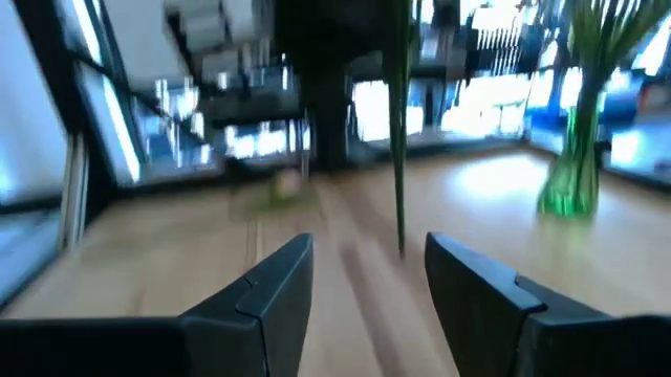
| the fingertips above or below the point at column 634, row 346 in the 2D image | above |
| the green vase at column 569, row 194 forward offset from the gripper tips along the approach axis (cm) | 27.3 |
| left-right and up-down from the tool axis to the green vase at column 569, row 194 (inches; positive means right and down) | (+10.0, +3.5) |
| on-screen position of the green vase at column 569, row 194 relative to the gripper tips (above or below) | above |
